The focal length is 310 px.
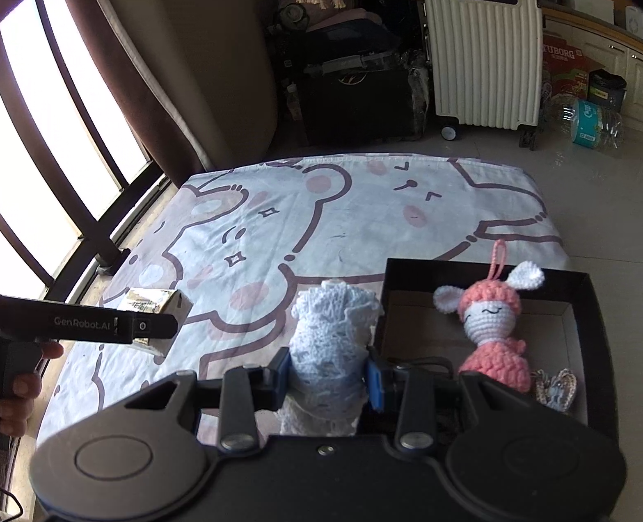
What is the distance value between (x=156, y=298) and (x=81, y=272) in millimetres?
491

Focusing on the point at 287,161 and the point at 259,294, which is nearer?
the point at 259,294

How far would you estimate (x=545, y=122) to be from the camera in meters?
0.847

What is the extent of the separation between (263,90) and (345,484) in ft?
3.451

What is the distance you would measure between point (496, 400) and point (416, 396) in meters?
0.024

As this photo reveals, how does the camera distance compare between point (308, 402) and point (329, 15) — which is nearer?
point (308, 402)

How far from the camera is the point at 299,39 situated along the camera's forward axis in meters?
0.795

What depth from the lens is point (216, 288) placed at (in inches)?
14.92

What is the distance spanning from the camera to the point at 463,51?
65.3cm

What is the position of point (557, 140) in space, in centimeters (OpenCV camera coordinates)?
(82.7, -44.2, 77.8)

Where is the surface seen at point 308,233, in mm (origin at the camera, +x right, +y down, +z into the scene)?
(-18, -37, 413)

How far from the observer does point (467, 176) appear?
1.408ft

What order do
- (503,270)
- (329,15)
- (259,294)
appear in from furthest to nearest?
(329,15) > (259,294) > (503,270)

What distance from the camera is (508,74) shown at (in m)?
0.640

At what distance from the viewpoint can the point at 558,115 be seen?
2.583 ft

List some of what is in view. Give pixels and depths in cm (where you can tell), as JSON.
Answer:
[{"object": "lace roll", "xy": [330, 343]}, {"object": "doll", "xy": [493, 326], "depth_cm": 20.5}, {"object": "box", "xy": [592, 305], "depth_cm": 18.4}]

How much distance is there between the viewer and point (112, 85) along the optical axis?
444 millimetres

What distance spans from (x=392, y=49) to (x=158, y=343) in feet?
3.201
